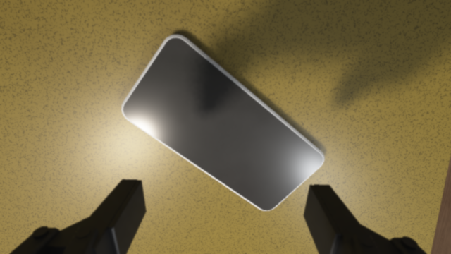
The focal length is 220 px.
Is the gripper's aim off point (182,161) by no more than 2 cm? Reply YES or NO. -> NO
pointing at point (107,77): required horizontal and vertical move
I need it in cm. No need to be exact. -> 9 cm left, then 5 cm up
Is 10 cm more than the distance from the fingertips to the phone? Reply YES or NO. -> YES
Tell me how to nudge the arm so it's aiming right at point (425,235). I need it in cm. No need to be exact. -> 21 cm right, then 11 cm down
